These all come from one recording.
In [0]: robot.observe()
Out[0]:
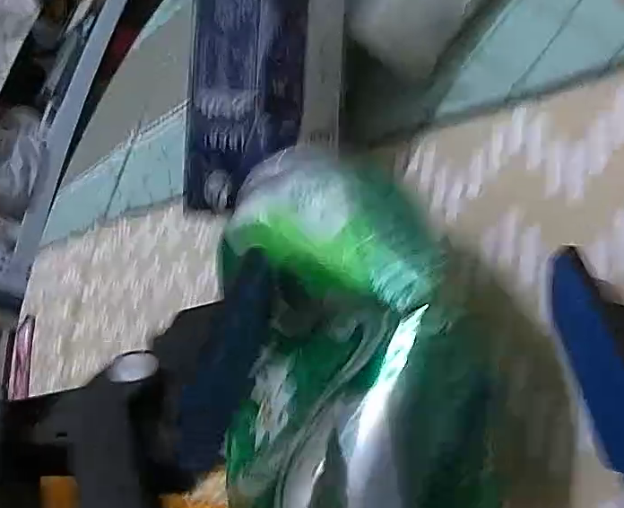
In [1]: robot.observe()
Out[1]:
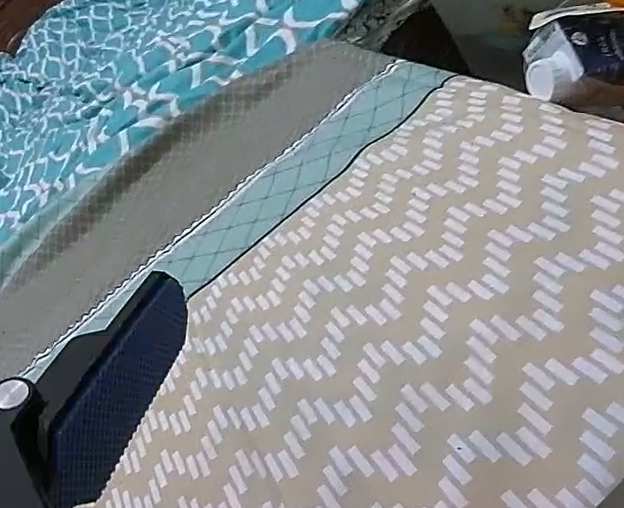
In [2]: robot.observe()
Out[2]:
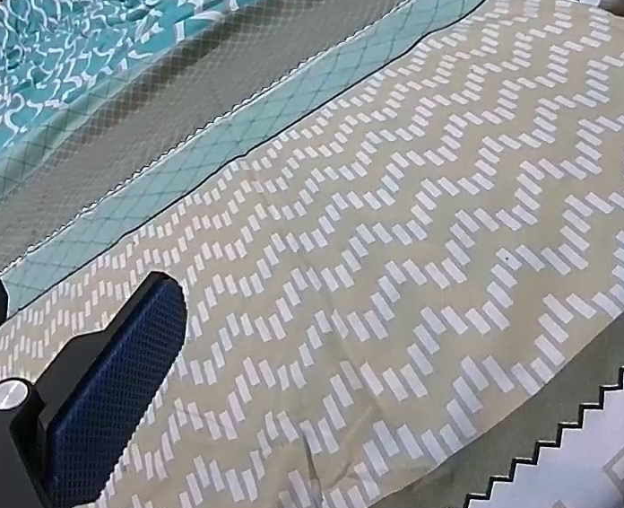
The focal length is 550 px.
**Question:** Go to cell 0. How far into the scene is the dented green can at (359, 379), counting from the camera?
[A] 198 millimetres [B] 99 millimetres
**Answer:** [B]

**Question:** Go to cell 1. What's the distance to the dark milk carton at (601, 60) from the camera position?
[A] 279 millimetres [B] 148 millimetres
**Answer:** [A]

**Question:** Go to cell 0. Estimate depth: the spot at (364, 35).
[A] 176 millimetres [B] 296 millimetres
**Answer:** [A]

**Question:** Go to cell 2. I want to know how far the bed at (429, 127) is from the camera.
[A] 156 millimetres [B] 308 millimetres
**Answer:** [B]

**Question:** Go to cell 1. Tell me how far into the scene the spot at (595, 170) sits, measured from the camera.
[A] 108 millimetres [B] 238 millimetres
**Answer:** [B]

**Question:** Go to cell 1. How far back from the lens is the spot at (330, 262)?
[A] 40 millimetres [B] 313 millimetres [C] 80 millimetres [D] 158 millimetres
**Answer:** [B]

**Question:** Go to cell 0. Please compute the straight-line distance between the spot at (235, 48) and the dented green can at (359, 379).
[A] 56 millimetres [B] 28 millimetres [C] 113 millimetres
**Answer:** [C]

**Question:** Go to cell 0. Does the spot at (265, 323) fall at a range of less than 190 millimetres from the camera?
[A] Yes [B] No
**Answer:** [A]

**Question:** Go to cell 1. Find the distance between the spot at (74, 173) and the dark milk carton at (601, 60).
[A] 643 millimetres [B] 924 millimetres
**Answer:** [A]

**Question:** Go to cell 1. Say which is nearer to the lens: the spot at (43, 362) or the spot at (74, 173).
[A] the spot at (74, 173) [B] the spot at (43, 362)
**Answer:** [B]

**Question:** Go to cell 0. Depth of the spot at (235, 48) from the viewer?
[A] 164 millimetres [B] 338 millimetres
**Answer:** [A]

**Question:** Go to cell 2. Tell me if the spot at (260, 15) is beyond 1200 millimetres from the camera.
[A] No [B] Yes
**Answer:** [A]

